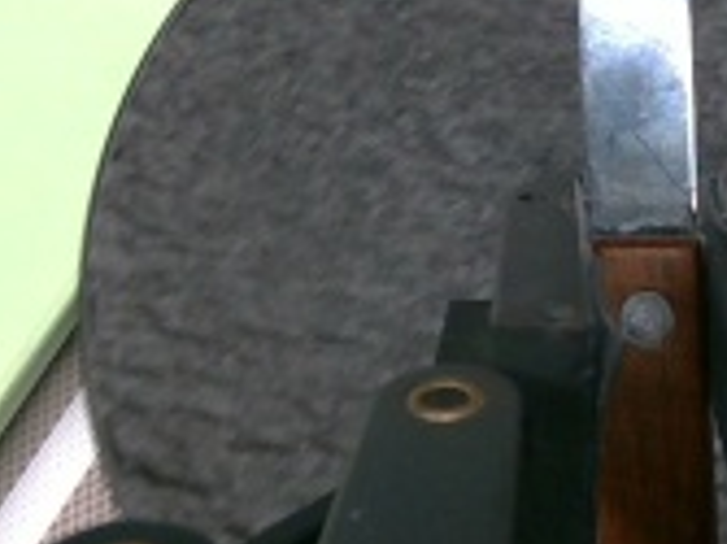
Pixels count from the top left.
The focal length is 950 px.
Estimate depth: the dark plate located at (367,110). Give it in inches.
7.7
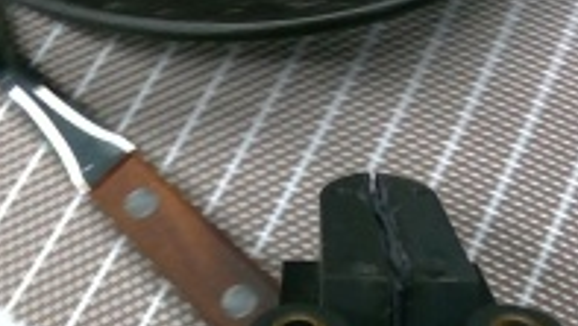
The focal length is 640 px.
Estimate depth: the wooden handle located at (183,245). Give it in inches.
4.6
